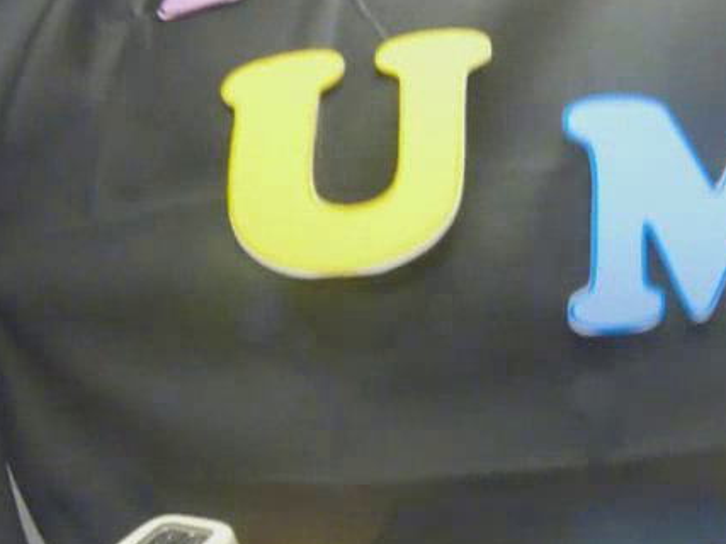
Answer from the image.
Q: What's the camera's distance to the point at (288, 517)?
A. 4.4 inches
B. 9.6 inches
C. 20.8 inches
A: C. 20.8 inches
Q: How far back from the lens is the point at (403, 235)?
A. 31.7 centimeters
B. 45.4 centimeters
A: B. 45.4 centimeters
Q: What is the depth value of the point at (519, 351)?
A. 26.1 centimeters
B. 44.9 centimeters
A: B. 44.9 centimeters
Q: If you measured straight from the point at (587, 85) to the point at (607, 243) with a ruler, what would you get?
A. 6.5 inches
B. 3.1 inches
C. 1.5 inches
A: A. 6.5 inches
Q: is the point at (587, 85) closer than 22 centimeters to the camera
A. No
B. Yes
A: A. No
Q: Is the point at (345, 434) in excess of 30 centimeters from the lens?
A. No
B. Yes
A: B. Yes
